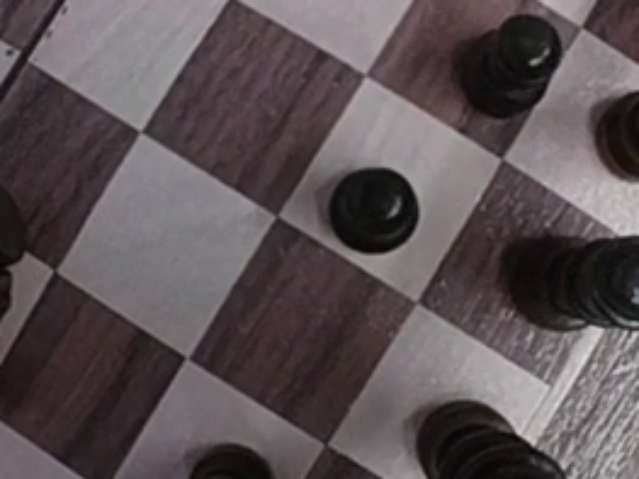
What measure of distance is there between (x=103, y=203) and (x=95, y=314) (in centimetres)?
2.1

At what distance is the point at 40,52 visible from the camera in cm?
15.8

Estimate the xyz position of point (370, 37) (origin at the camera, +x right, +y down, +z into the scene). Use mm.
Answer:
(9, -37, 157)

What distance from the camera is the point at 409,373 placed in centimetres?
15.4

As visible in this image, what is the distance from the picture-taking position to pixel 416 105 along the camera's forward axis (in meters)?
0.16

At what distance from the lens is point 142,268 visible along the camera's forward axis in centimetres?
15.6

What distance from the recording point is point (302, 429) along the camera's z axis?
6.06 inches

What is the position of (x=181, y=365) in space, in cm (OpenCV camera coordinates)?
(-2.5, 2.3, 15.5)

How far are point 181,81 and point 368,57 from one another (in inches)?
1.38

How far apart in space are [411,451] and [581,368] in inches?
1.38

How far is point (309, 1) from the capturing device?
15.7cm

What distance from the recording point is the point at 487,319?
0.15 m

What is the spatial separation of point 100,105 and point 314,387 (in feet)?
0.22

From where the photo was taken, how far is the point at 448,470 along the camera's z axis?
122 mm

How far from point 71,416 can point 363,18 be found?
0.09 m

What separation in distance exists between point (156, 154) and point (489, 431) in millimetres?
78

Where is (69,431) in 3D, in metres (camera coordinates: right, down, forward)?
(-0.047, 0.036, 0.155)

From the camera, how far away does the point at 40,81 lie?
15.8cm
